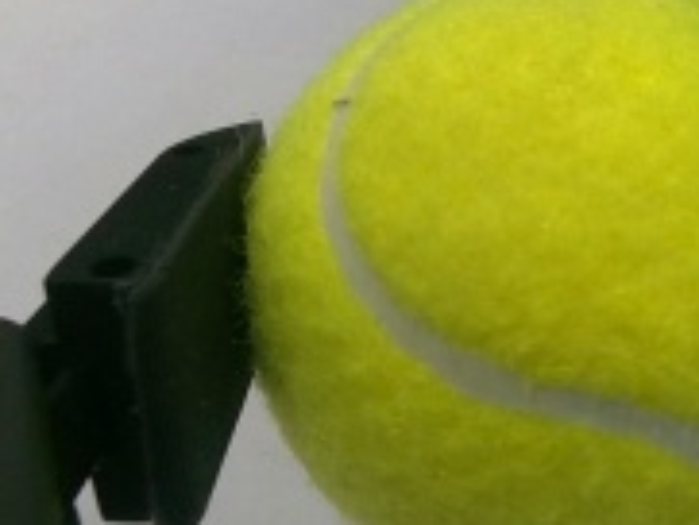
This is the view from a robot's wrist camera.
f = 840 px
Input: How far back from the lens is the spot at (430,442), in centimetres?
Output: 8.2 centimetres
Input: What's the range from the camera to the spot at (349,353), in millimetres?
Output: 86 millimetres
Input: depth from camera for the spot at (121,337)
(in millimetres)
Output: 80 millimetres
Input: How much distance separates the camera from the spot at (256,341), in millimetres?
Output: 99 millimetres
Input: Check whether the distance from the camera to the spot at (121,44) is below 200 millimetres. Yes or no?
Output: No
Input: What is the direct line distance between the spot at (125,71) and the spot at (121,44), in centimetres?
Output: 1.9 centimetres
